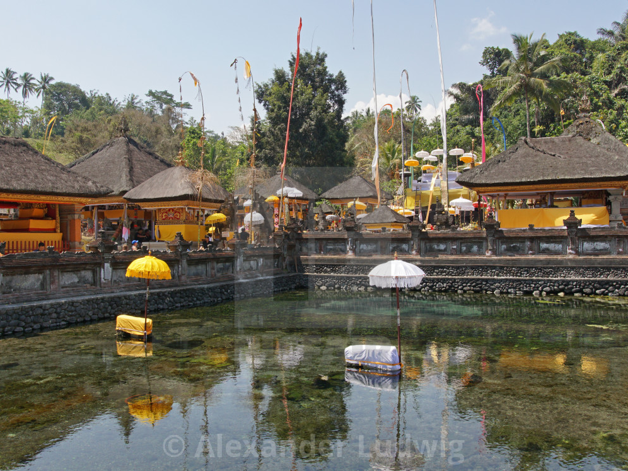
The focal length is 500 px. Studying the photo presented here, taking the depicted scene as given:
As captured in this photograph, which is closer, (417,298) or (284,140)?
(417,298)

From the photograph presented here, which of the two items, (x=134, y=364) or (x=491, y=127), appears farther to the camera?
(x=491, y=127)

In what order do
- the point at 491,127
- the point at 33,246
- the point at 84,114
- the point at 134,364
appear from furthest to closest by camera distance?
the point at 84,114
the point at 491,127
the point at 33,246
the point at 134,364

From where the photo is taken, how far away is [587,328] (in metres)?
13.9

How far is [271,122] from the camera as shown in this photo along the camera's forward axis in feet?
131

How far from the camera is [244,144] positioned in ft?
142

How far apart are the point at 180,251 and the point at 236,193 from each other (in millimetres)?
20283

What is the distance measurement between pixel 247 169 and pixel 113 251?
11.2 meters

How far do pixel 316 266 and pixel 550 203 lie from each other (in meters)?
11.0

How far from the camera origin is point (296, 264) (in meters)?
23.8

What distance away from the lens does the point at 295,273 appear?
77.0 ft

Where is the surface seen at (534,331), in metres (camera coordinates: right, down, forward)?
(6.05, 2.63, 13.73)

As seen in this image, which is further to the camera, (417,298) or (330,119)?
(330,119)

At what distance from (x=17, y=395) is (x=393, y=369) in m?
6.80

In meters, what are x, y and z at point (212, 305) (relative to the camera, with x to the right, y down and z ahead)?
(-3.73, 2.58, 18.43)

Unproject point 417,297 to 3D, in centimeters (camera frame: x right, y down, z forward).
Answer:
(420, 254, 2038)

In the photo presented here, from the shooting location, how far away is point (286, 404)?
8.23m

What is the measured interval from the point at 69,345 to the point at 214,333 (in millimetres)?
3613

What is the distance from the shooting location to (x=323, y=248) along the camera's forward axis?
23.7m

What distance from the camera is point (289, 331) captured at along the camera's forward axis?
46.8 feet

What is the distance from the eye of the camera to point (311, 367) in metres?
10.4

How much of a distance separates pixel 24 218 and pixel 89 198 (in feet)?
9.68

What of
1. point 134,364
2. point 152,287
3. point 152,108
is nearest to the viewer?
point 134,364
